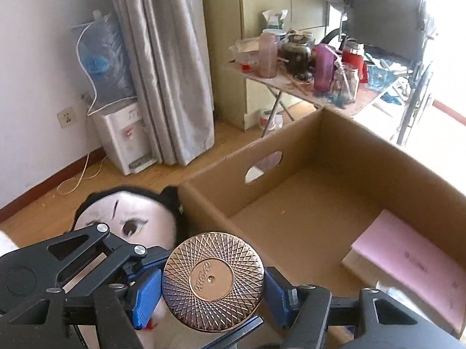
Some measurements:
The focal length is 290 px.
### need width of the gold lid at [213, 275]
(in m)
0.046 meters

### Can you tell me whether the pink booklet at [391, 244] or the cardboard box at [305, 211] is closer to the camera?
The pink booklet

### Give the depth of the gold lid at [213, 275] relative to the camera. (in m)
0.126 meters

